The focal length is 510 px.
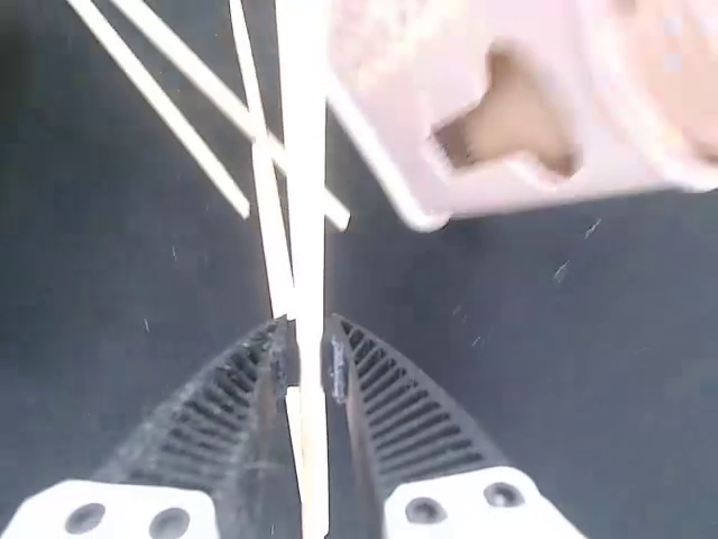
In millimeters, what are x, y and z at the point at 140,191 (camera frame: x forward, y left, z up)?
(234, 97, 32)

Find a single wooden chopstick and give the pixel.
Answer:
(305, 202)

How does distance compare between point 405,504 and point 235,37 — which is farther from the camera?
point 235,37

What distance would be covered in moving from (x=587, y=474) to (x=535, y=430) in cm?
5.0

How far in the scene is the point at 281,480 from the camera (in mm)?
254

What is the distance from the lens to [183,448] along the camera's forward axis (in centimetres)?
8.6

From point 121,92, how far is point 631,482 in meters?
0.374

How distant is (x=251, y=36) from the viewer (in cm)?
25.0

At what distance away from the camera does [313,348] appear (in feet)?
0.415

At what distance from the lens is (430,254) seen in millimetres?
283

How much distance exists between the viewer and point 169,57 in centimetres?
23.8

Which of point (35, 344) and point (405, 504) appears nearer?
point (405, 504)

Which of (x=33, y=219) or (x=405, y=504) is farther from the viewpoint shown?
(x=33, y=219)

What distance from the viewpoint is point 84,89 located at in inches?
8.89

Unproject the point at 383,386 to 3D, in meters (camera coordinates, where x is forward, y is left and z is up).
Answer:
(0.104, -0.006, -0.025)

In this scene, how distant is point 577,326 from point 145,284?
9.88 inches

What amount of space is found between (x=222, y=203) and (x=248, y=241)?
0.072 feet

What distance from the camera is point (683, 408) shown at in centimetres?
34.9
